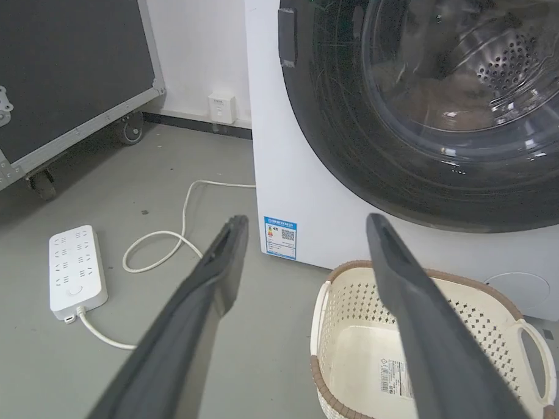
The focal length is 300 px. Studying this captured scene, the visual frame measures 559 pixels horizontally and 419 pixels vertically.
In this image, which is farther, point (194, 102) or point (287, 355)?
point (194, 102)

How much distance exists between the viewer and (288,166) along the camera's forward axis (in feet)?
1.662

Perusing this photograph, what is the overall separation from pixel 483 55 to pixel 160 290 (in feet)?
2.300

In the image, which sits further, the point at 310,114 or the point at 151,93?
the point at 151,93

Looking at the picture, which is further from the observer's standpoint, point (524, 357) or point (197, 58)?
point (197, 58)

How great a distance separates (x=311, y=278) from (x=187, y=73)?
0.898 m

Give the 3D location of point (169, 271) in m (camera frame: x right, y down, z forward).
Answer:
(-0.243, 0.140, 0.694)

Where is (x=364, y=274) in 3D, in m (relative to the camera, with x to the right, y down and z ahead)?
(0.145, 0.113, 0.499)

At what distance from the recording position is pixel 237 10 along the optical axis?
91.8cm

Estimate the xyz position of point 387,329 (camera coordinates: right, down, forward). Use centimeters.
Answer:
(20.6, 23.0, 55.2)

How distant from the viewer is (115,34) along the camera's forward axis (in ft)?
3.025

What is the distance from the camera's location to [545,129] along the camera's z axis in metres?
0.354

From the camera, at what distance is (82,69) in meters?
0.851

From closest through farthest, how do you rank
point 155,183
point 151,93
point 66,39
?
point 66,39
point 155,183
point 151,93

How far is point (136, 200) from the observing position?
90.7cm

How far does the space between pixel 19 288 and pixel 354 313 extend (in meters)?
0.710

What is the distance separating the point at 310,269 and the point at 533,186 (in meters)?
0.450

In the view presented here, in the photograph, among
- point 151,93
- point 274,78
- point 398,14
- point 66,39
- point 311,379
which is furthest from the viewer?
point 151,93

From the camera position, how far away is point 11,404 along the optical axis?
1.639ft

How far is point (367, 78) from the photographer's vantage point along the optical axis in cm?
38.9

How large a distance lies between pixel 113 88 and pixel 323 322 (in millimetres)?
955

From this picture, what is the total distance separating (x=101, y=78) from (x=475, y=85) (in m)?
0.981

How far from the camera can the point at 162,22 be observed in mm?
1030
